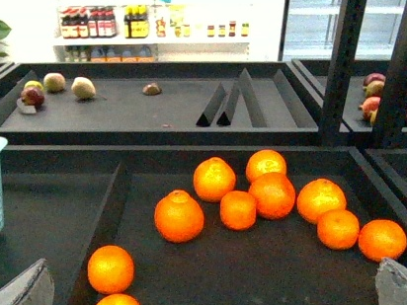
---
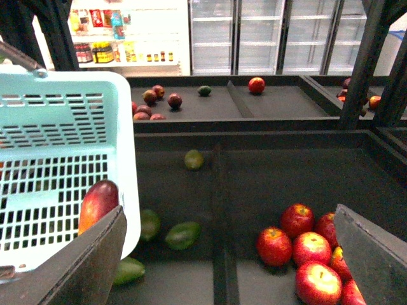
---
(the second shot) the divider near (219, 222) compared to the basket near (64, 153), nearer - the basket
